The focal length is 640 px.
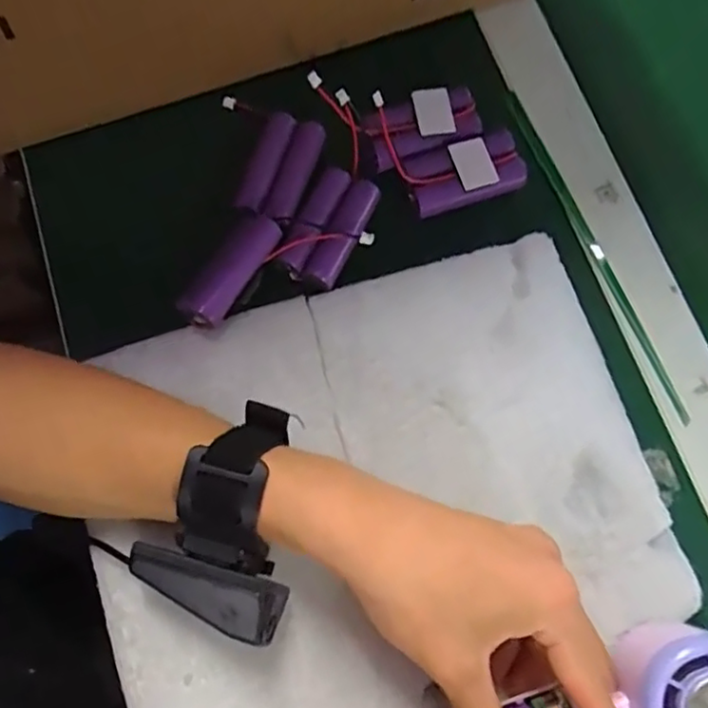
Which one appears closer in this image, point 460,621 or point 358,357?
point 460,621

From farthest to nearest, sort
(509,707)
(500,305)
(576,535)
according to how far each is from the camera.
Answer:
1. (500,305)
2. (576,535)
3. (509,707)

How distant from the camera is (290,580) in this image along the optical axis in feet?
0.972

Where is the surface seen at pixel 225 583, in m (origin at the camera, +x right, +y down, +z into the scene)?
(-0.055, 0.098, 0.260)

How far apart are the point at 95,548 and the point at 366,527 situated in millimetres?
144

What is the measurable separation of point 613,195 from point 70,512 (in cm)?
35.4

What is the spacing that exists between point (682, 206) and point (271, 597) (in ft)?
1.458

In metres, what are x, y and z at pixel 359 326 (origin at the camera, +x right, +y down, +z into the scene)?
(0.001, -0.013, 0.350)

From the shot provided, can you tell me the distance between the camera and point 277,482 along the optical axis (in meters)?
0.255

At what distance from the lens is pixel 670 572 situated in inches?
12.82

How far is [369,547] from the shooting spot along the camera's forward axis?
0.247m

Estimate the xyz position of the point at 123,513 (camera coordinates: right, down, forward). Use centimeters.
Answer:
(-10.8, 7.4, 28.0)

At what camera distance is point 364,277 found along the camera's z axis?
1.179 feet

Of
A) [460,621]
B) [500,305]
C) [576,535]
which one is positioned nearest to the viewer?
[460,621]

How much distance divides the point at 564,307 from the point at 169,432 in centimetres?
22.7

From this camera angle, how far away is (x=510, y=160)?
393 mm

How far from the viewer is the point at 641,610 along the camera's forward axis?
0.316 meters

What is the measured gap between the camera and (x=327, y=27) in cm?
41.5

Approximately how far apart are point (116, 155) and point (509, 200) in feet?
0.780

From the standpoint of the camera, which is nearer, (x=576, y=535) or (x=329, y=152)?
(x=576, y=535)

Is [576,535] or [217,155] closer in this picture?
[576,535]

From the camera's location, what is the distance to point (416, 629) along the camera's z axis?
9.56 inches

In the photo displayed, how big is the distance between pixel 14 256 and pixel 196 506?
557 millimetres
